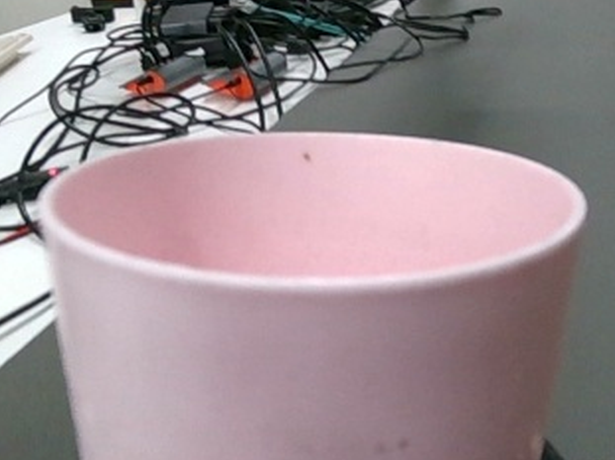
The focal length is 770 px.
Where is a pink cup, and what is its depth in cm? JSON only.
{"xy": [311, 324], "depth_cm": 9.4}
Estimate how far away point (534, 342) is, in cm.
11.3
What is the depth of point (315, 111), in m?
0.785
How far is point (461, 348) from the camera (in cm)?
10.2
